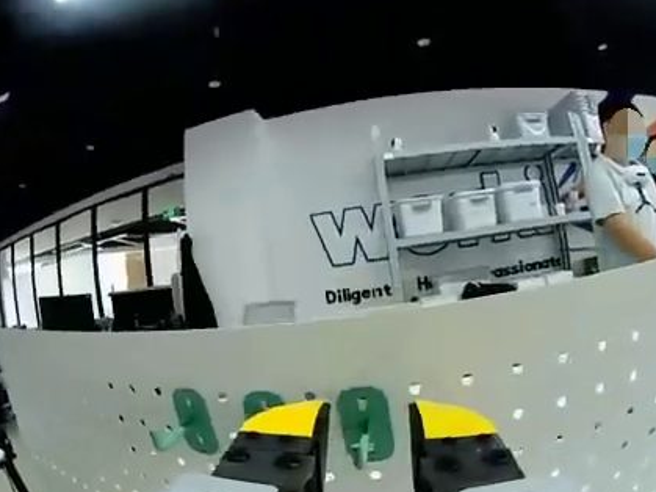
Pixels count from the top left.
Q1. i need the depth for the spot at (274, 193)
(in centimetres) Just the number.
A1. 270.0

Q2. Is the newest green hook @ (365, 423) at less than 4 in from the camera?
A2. No.

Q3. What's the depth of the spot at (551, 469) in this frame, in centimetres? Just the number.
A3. 12.3

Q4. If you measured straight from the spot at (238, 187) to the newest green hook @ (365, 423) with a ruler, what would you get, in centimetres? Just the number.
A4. 268.0

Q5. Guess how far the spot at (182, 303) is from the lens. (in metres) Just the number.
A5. 2.550

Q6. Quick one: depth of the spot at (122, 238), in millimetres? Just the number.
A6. 3781

